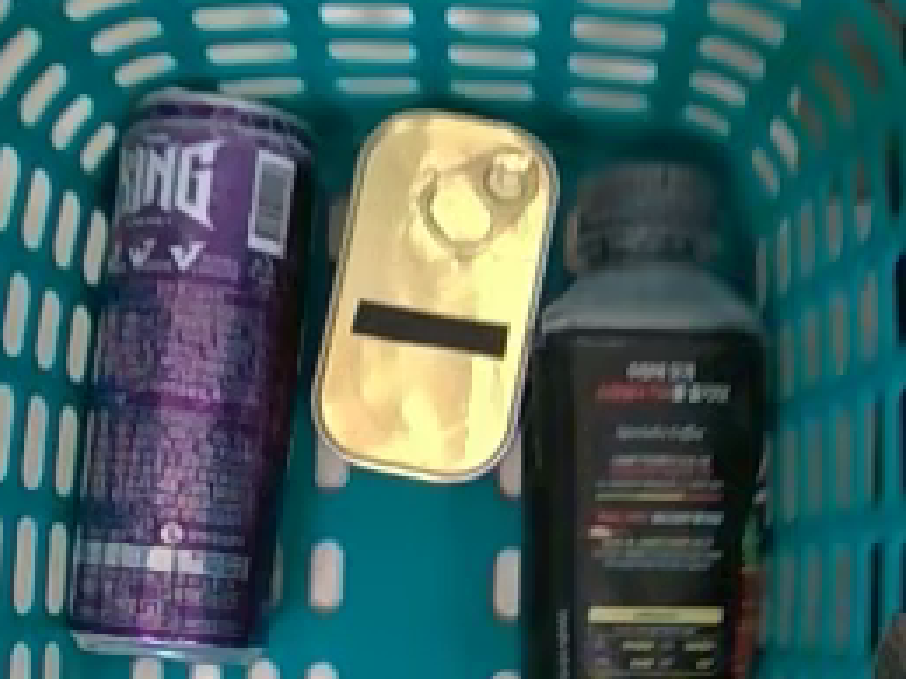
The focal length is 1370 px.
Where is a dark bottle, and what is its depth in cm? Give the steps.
Location: (641, 491)
Edge pixels: (525, 463), (762, 475)
Apparent span = sqrt((762 - 525)**2 + (475 - 463)**2) = 237 px
Physical span ~ 6.3 cm
Distance = focal length * physical span / apparent span = 1370 * 6.3 / 237 = 36.4 cm
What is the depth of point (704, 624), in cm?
35.5
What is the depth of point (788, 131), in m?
0.367
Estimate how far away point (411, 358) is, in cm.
37.8
